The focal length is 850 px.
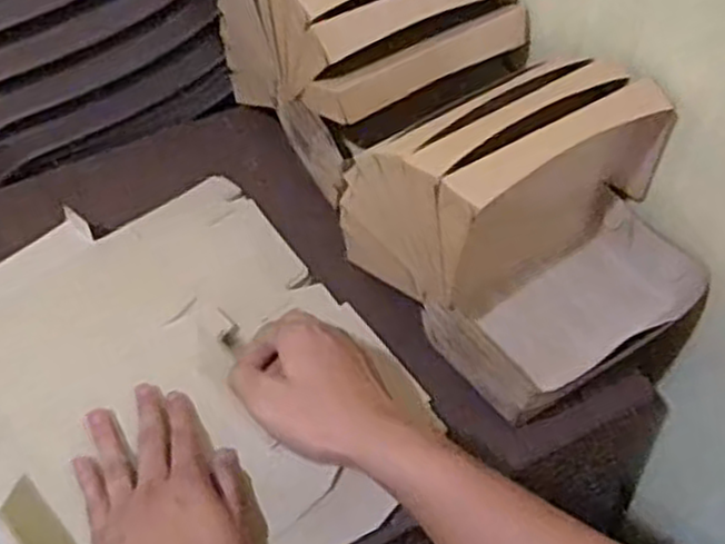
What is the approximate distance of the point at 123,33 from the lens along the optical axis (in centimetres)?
77.3

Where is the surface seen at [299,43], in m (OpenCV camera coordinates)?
(-0.048, -0.176, 0.655)

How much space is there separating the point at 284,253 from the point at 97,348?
16.4cm

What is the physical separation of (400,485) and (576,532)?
9.9 cm

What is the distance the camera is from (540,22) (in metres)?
0.678

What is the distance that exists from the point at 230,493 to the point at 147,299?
0.196m

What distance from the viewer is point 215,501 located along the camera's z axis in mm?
532

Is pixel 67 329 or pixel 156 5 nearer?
pixel 67 329

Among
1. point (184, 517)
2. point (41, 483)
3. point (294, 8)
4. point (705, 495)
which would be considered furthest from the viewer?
point (705, 495)

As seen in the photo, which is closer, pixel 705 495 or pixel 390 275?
pixel 390 275

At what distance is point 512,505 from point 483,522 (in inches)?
0.72

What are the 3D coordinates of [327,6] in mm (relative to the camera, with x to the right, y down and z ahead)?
(-26, -197, 631)

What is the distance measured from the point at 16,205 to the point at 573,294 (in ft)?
1.605

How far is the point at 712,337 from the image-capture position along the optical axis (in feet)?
2.123

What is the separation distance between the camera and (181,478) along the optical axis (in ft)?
1.767

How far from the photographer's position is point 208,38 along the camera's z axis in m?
0.804

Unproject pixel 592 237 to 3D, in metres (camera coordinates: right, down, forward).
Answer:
(0.183, -0.028, 0.675)

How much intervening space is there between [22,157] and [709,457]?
0.652 meters

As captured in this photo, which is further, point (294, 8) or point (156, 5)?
point (156, 5)

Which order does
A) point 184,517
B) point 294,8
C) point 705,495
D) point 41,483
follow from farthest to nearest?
point 705,495 → point 294,8 → point 41,483 → point 184,517

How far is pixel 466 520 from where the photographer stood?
1.538 ft

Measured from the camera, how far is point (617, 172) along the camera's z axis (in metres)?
0.640

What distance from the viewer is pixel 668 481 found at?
764mm
